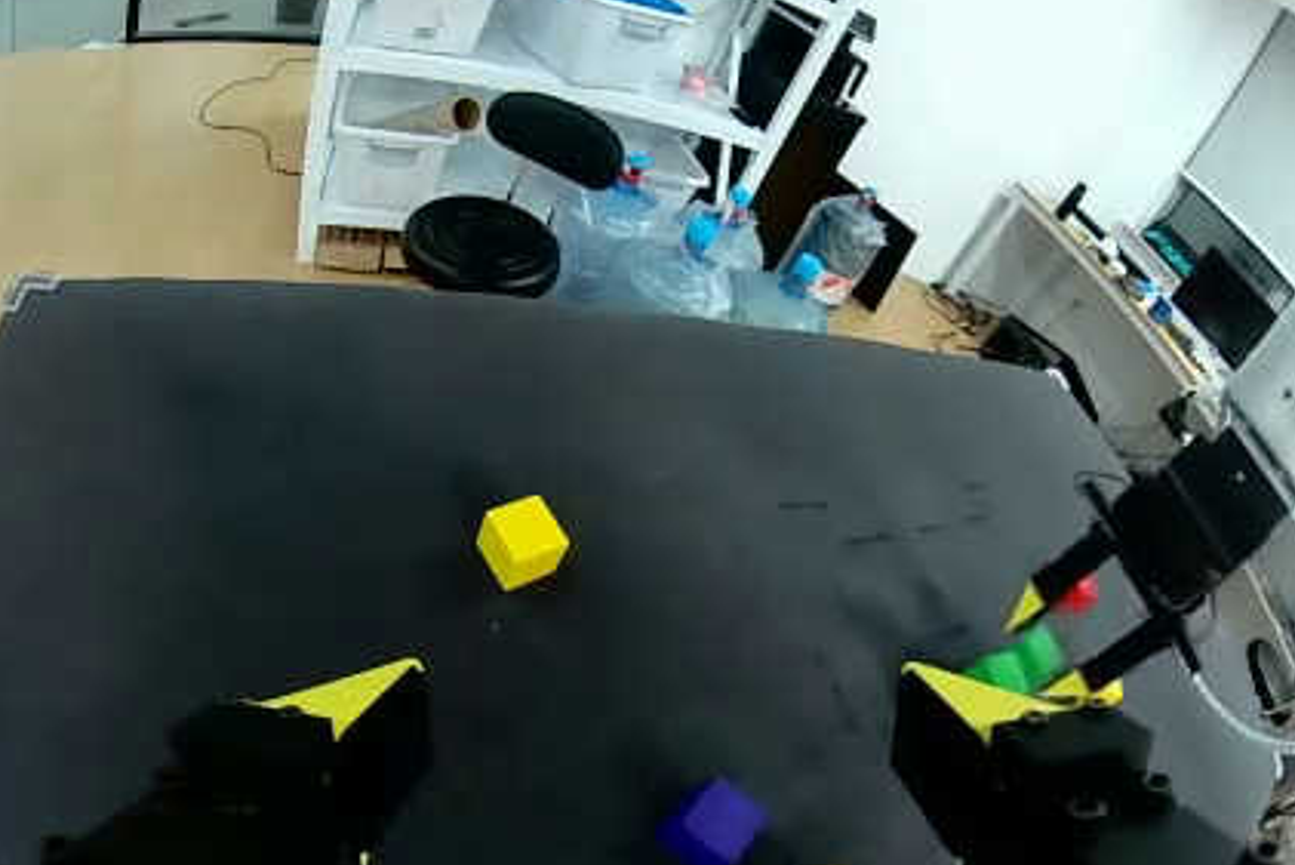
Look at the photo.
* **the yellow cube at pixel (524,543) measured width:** 3.9cm
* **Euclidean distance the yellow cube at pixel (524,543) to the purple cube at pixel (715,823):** 15.1cm
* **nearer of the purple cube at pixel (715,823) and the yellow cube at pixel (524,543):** the purple cube
